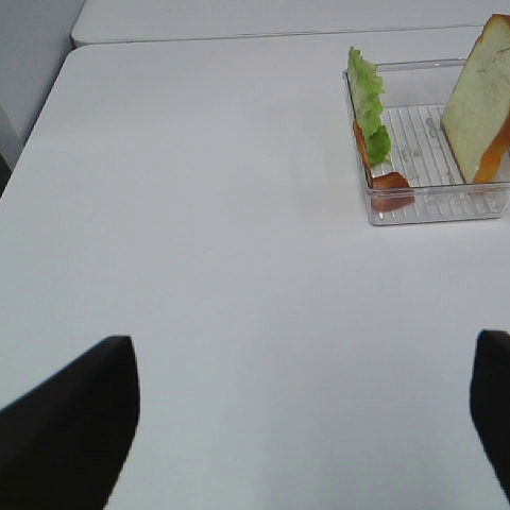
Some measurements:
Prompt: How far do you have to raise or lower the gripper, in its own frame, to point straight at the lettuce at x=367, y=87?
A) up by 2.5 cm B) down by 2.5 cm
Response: A) up by 2.5 cm

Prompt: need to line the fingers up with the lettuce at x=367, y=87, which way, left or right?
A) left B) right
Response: B) right

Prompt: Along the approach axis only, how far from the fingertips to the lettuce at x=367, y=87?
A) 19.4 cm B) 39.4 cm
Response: B) 39.4 cm

